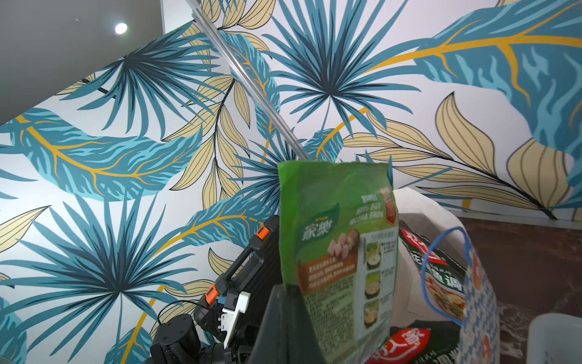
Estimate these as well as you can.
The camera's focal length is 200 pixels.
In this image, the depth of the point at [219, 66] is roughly 77.3 cm.
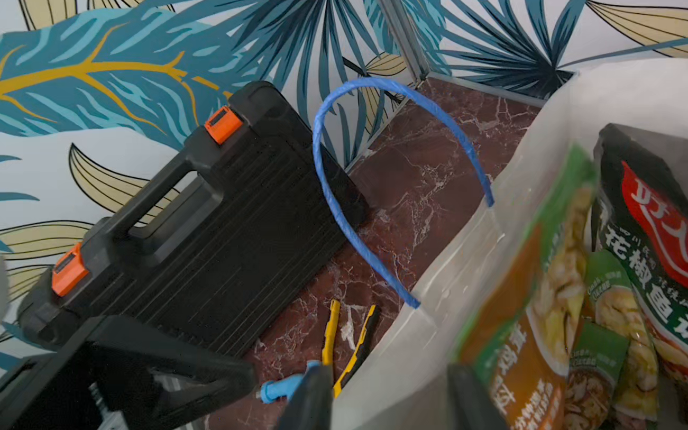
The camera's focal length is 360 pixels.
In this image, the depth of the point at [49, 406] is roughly 17.3 cm.
